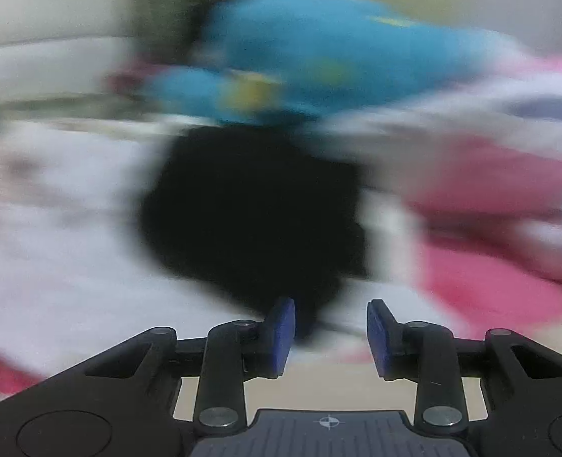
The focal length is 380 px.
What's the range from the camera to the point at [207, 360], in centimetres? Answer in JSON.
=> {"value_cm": 8.3}
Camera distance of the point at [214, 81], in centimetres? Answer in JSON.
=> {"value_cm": 60.6}
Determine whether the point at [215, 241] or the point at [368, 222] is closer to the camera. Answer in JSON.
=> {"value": "point at [215, 241]"}
